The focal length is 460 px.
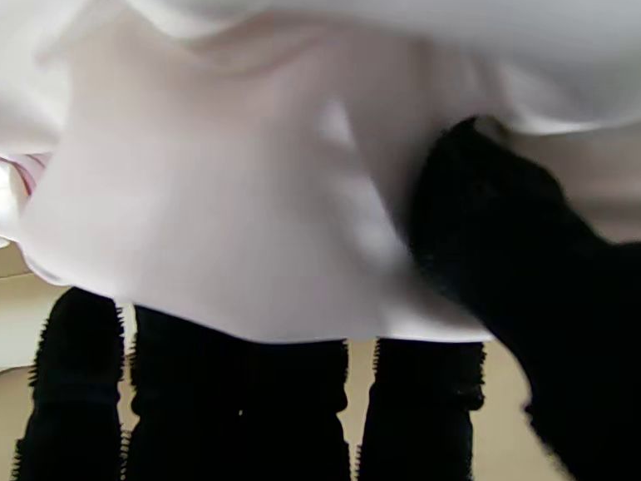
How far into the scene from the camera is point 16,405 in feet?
0.960

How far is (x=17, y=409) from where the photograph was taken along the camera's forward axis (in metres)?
0.291

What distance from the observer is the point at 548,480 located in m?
0.311

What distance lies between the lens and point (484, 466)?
315 millimetres

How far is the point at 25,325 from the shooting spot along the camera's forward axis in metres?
0.295

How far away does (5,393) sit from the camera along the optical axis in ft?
0.975
